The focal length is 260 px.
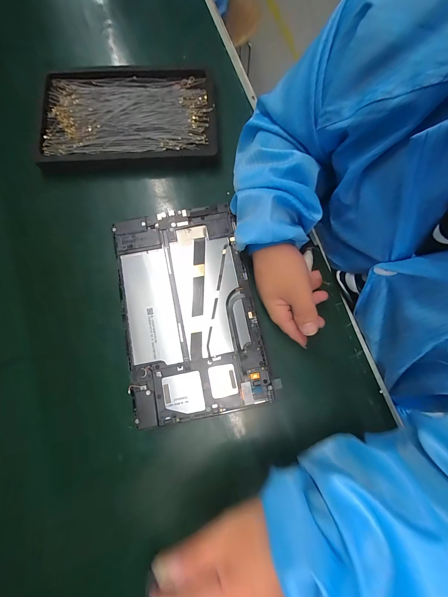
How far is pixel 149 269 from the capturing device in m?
0.317

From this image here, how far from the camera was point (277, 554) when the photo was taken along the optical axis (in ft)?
0.535

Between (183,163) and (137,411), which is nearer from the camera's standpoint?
(137,411)

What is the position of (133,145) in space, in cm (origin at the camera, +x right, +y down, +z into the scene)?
(-12.3, -20.9, 35.3)

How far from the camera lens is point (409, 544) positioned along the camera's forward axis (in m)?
0.167

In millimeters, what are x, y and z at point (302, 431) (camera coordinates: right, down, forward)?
(94, 159, 311)

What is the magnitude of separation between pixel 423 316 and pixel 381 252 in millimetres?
64

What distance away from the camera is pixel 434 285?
20.5 cm

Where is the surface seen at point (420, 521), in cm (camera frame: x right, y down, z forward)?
(13.2, 15.1, 17.5)

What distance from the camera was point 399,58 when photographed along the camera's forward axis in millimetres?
168

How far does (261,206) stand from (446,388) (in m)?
0.224

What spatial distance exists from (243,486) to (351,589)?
158 millimetres

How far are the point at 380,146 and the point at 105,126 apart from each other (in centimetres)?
34.2

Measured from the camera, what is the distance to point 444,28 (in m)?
0.151

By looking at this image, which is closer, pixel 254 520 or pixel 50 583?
pixel 254 520

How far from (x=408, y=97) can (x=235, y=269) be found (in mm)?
202

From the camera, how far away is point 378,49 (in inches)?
6.87

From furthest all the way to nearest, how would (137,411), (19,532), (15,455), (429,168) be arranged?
1. (15,455)
2. (19,532)
3. (137,411)
4. (429,168)

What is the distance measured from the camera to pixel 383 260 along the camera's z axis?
23.5cm

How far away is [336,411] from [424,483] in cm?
11.5

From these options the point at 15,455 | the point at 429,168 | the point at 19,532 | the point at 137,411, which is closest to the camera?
the point at 429,168

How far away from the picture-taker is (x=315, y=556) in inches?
6.33

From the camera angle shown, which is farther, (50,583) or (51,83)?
(51,83)
